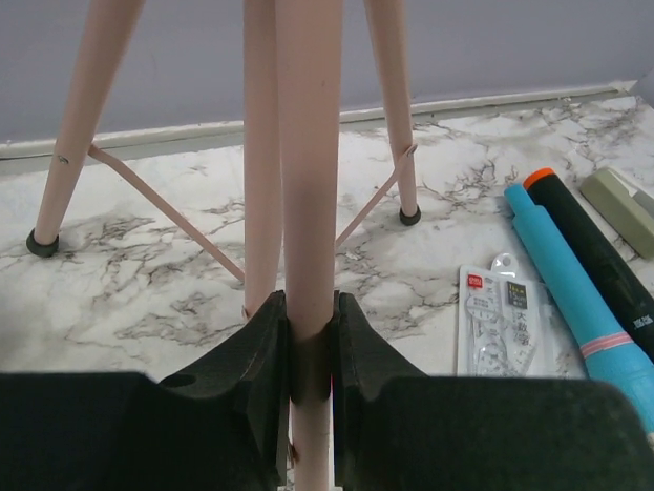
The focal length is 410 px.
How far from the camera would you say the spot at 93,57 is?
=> 13.7 cm
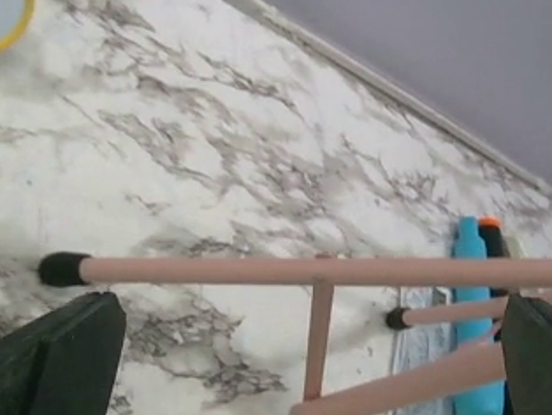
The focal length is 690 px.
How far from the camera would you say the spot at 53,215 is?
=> 40.5 cm
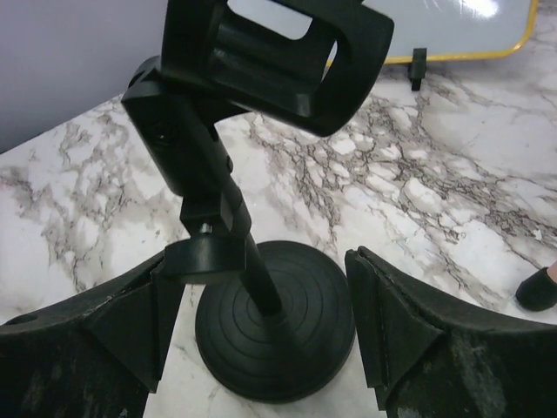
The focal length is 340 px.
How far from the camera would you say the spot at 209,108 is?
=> 9.4 cm
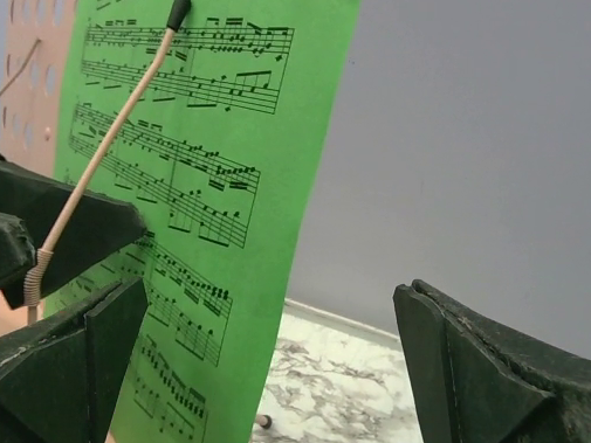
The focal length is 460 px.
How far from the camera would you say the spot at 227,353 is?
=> 13.8 cm
